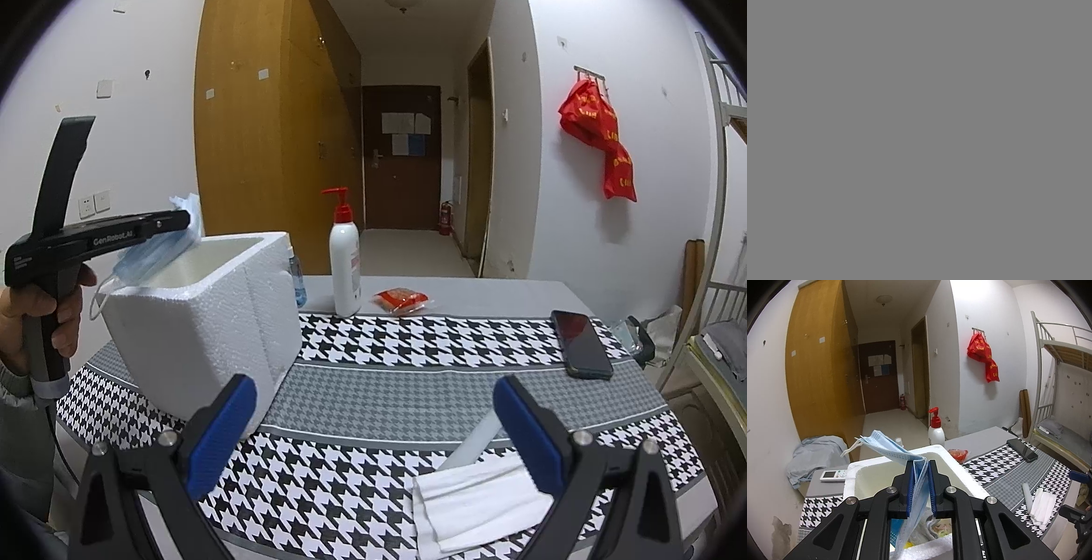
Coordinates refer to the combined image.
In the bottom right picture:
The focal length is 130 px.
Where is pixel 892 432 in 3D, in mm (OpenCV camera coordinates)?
(-532, 40, 2475)

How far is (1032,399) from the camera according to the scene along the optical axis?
1712 millimetres

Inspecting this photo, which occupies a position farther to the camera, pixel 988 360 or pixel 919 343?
pixel 919 343

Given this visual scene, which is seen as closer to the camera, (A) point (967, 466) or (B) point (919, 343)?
(A) point (967, 466)

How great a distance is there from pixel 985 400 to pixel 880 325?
3425 mm

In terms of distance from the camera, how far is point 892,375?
348.7 cm

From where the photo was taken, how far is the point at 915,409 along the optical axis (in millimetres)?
3007

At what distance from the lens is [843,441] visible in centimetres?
121.8

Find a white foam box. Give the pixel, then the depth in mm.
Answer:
(964, 480), 160 mm

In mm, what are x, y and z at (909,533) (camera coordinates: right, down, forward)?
(-9, 89, 89)

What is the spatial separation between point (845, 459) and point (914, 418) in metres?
2.086

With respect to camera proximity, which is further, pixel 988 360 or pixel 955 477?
pixel 988 360

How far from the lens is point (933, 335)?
155.6 cm

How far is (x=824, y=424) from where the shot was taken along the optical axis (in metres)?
1.102

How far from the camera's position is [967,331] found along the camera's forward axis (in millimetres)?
1101

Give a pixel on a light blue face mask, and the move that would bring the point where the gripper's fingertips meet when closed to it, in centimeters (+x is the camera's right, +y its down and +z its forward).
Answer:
(889, 446), offset (-3.2, -1.7, 0.5)

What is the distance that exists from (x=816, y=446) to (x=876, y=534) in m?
1.368

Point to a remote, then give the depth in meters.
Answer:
(832, 475), 0.365 meters

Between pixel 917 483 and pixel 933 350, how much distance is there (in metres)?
1.984

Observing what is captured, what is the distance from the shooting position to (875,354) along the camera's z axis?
3.087m
